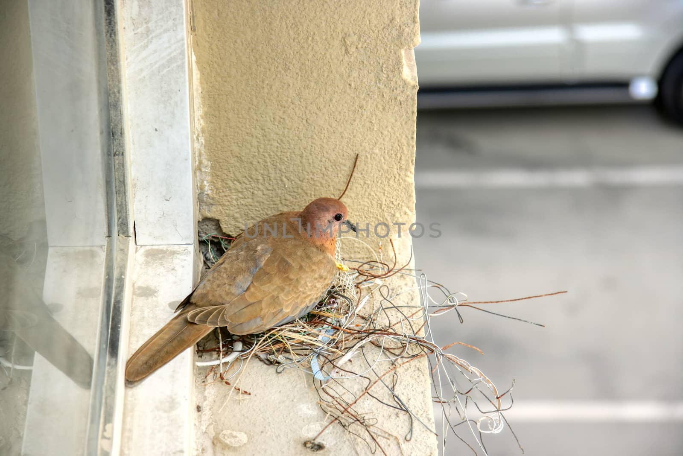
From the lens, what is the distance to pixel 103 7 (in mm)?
2307

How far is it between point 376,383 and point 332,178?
1.01 metres

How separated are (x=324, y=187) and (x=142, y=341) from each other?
3.71 ft

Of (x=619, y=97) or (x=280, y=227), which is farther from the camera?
(x=619, y=97)

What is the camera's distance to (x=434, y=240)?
20.1 ft

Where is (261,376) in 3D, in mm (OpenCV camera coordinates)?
(-342, 630, 2443)

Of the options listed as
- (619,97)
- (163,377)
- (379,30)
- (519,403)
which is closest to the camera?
(163,377)

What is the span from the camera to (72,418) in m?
1.87

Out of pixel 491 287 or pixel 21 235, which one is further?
pixel 491 287

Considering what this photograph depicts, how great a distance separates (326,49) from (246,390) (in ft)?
5.20

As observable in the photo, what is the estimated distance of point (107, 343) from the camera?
2.14 metres

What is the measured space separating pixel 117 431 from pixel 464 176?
5.65 m

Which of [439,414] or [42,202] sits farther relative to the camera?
[439,414]

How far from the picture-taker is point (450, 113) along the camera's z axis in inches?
324

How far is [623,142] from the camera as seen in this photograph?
742 cm

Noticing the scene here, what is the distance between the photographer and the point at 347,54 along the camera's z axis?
8.92ft

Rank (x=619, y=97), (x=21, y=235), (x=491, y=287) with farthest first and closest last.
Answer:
(x=619, y=97) > (x=491, y=287) > (x=21, y=235)

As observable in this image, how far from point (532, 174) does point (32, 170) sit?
618 centimetres

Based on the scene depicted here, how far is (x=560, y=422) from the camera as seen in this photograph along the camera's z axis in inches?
167

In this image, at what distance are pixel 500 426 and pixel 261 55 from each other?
1940 mm

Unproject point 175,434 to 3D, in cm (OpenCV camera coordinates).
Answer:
(-61, 76, 211)

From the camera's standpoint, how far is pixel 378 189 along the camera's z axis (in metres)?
2.89

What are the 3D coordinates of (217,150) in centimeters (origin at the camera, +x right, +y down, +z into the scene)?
(-60, -38, 279)
